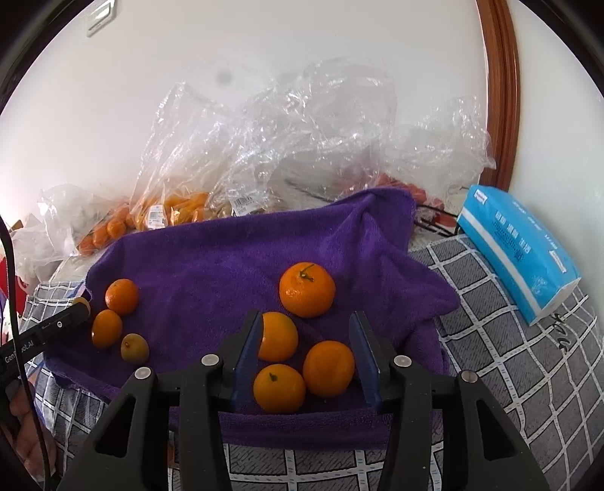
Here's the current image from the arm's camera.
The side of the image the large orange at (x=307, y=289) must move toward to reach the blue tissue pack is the right.
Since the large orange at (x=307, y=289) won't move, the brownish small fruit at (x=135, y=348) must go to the right in the image to meet it.
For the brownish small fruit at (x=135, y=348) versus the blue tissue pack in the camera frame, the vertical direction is down.
